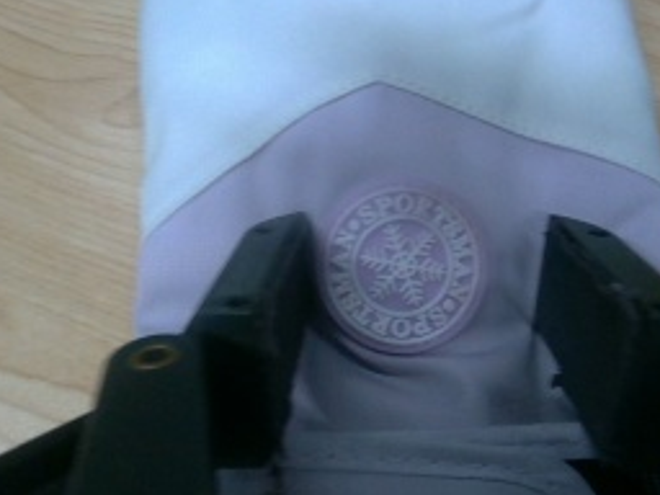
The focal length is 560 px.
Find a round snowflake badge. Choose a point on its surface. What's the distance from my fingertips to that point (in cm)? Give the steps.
Where the fingertips would meet: at (412, 269), depth ≈ 11.2 cm
Round snowflake badge: at (400, 261), depth ≈ 9.6 cm
Ahead = object depth - fingertip depth = 9.6 - 11.2 = -1.6 cm
Right of the fingertips ≈ -0.3 cm
Down from the fingertips ≈ -0.2 cm
Distance = sqrt(ahead^2 + right^2 + down^2) = sqrt((-1.6)^2 + (-0.3)^2 + (-0.2)^2) = 1.6 cm
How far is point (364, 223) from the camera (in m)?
0.096
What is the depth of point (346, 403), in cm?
9.1
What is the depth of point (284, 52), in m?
0.105
